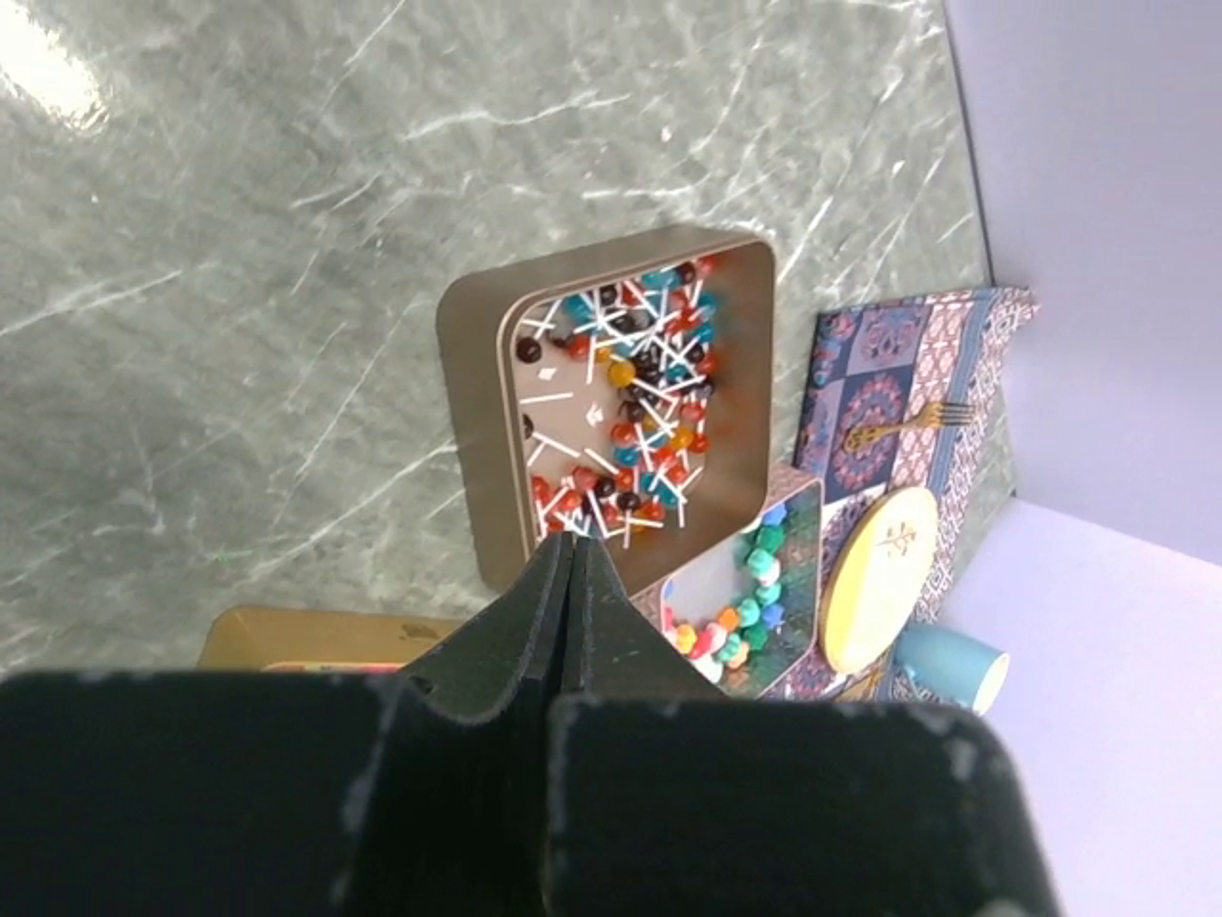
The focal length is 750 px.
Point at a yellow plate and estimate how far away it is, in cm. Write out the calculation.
Position in the image: (884, 562)
Edge pixels: (836, 671), (918, 488)
Size in pixels = √((918 − 836)² + (671 − 488)²) = 201 px
Real size ≈ 20.4 cm
Depth = focal length × real size / size in pixels = 750 × 20.4 / 201 = 76.1 cm
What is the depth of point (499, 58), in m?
0.333
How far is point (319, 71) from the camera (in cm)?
28.7
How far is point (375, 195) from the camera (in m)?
0.316
